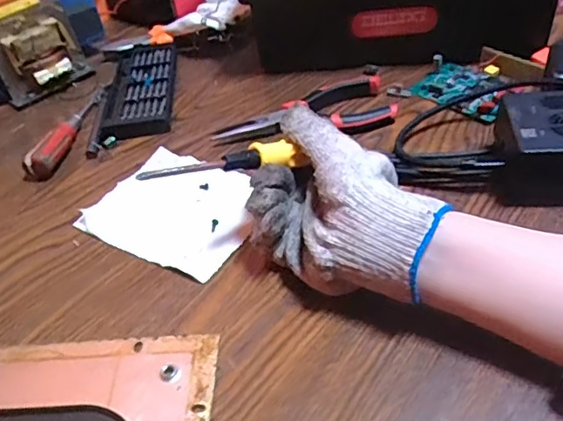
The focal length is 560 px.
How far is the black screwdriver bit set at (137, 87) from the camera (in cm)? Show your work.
Opposite edges: (137, 47), (137, 137)
Real span across the view ≈ 9.3 cm
Span in pixels = 137 − 47 = 90 px
Depth = focal length × real span ÷ span in pixels = 560 × 9.3 ÷ 90 = 57.9 cm
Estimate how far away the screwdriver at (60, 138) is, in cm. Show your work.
Opposite edges: (107, 85), (35, 180)
Real span across the view ≈ 11.5 cm
Span in pixels = √((107 − 35)² + (180 − 85)²) = 119 px
Depth = focal length × real span ÷ span in pixels = 560 × 11.5 ÷ 119 = 54.1 cm
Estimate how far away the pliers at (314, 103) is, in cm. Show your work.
Opposite edges: (211, 138), (379, 90)
Real span across the view ≈ 15.5 cm
Span in pixels = √((379 − 211)² + (138 − 90)²) = 175 px
Depth = focal length × real span ÷ span in pixels = 560 × 15.5 ÷ 175 = 49.6 cm
